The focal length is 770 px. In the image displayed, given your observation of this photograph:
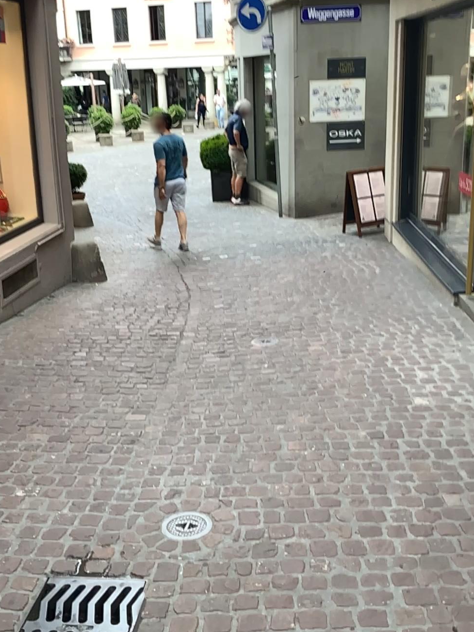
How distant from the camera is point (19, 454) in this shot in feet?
12.1

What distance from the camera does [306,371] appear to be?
472cm

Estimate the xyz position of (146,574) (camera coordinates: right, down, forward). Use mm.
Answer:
(-322, 918, 2778)

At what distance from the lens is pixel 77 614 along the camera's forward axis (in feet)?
8.45

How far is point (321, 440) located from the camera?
3773 millimetres

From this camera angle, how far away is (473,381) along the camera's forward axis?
4.38 m

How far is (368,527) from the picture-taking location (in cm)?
298

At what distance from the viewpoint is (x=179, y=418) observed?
13.5 ft

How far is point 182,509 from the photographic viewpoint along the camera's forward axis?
320 centimetres

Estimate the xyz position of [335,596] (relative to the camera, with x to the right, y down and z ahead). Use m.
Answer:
(0.33, 0.93, 2.59)

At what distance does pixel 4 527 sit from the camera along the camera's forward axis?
3072 mm

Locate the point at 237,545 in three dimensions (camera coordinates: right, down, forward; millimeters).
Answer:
(2, 858, 2924)
